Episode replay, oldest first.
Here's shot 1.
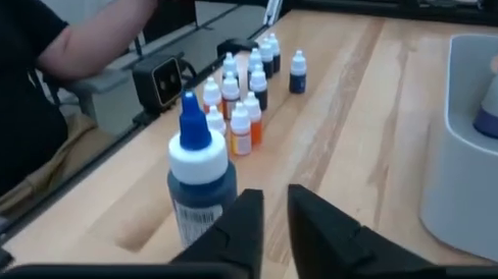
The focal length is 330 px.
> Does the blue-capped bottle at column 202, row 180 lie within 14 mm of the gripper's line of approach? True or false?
false
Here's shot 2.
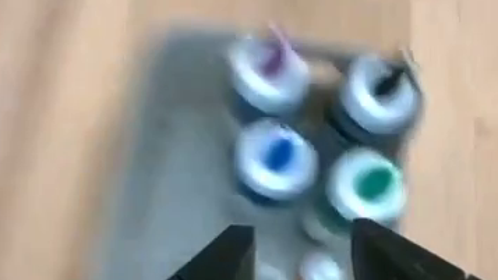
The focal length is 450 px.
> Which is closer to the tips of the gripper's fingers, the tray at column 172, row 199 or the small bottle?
small bottle
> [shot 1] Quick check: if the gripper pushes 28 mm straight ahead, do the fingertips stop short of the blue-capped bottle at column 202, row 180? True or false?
true
